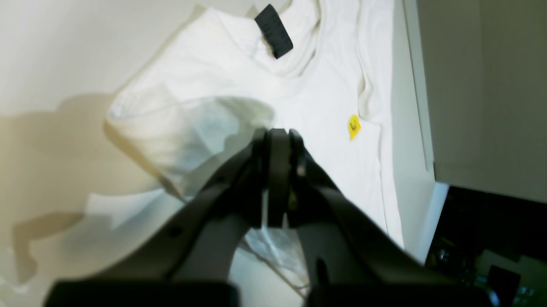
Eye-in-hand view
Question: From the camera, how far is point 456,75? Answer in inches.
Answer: Approximately 20.0 in.

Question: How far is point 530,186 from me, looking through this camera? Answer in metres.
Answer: Approximately 0.562 m.

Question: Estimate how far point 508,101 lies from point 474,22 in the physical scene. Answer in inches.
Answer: Approximately 7.2 in.

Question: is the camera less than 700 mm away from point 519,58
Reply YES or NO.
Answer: YES.

